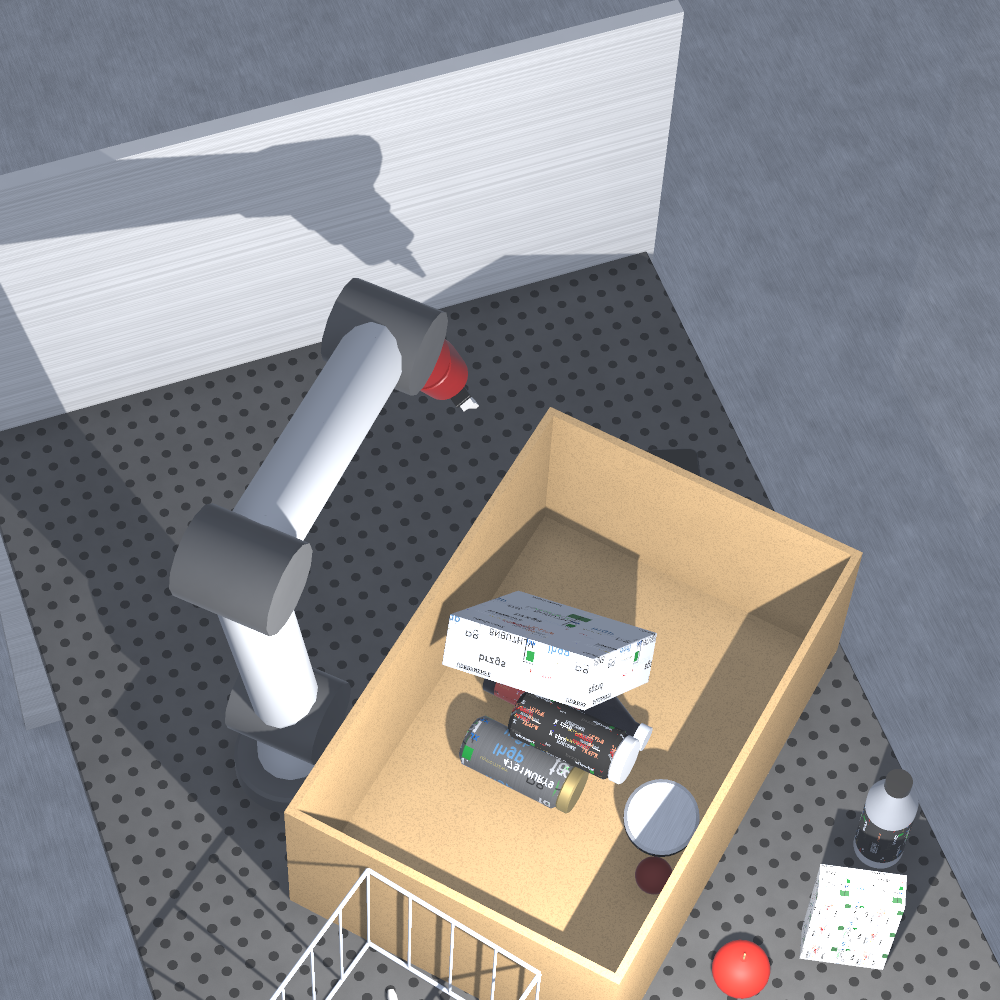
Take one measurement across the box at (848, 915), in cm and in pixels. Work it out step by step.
Physical size ≈ 9.9 cm
Opposite edges: (807, 910), (898, 923)
Apparent size = √((898 − 807)² + (923 − 910)²) = 92 px
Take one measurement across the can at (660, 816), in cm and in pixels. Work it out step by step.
Physical size ≈ 8.5 cm
Opposite edges: (641, 850), (679, 784)
Apparent size = √((679 − 641)² + (850 − 784)²) = 76 px
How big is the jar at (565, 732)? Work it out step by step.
Physical size ≈ 14.9 cm
Opposite edges: (513, 708), (633, 764)
Apparent size = √((633 − 513)² + (764 − 708)²) = 132 px
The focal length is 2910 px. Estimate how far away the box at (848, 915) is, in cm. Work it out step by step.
Distance = focal length × physical size ÷ apparent size = 2910 × 9.9 ÷ 92 = 313.1 cm
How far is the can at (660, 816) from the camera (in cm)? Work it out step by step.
Distance = focal length × physical size ÷ apparent size = 2910 × 8.5 ÷ 76 = 325.5 cm
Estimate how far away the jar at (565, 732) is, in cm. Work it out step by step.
Distance = focal length × physical size ÷ apparent size = 2910 × 14.9 ÷ 132 = 328.5 cm
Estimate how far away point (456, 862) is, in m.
3.302
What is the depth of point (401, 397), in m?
3.647
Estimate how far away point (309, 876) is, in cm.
319.1
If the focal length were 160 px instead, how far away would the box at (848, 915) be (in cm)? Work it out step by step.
Distance = focal length × physical size ÷ apparent size = 160 × 9.9 ÷ 92 = 17.2 cm
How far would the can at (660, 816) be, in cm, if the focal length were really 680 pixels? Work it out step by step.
Distance = focal length × physical size ÷ apparent size = 680 × 8.5 ÷ 76 = 76.1 cm
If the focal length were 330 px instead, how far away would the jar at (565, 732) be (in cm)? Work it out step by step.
Distance = focal length × physical size ÷ apparent size = 330 × 14.9 ÷ 132 = 37.2 cm
